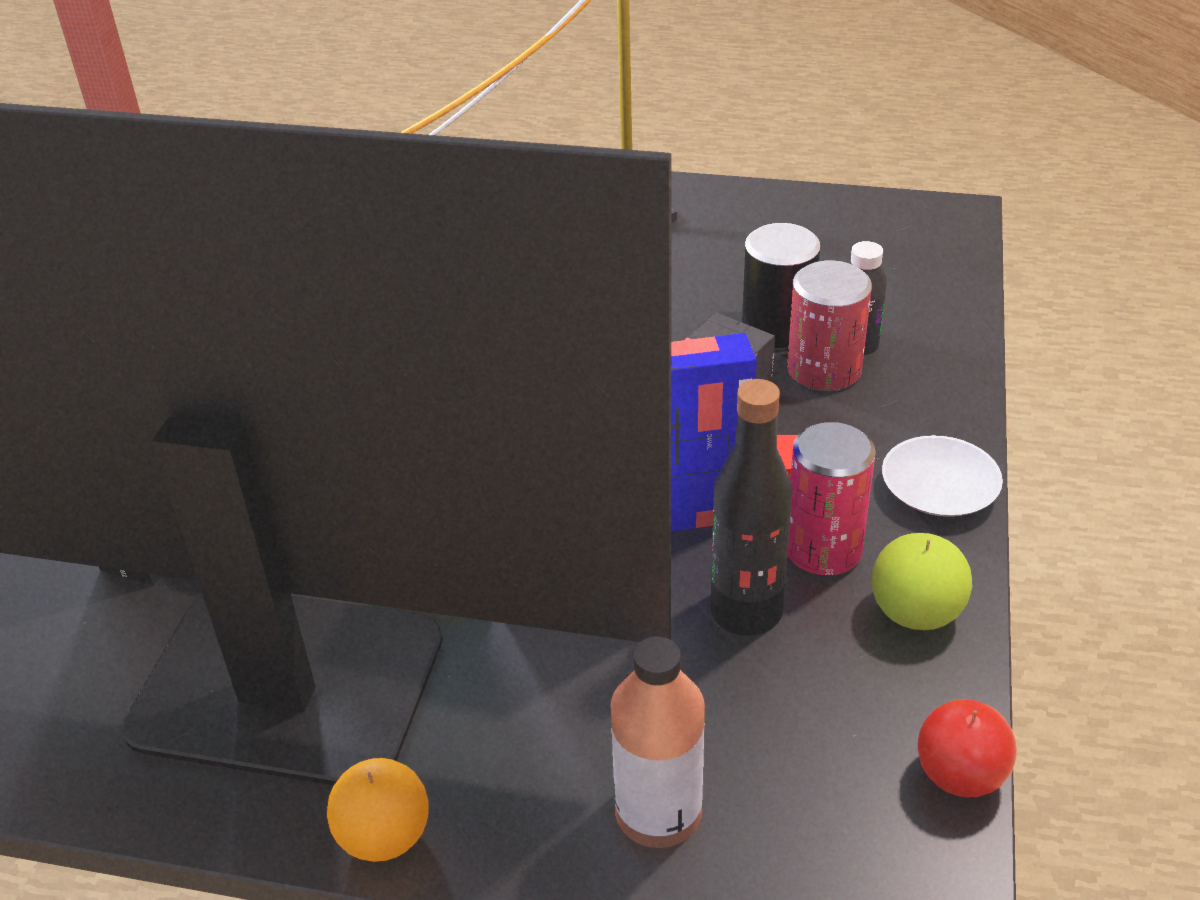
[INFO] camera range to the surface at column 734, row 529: 1038mm.
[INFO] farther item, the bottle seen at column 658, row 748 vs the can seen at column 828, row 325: The can.
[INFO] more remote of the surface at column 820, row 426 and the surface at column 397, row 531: The surface at column 820, row 426.
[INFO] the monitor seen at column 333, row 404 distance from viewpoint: 868mm.
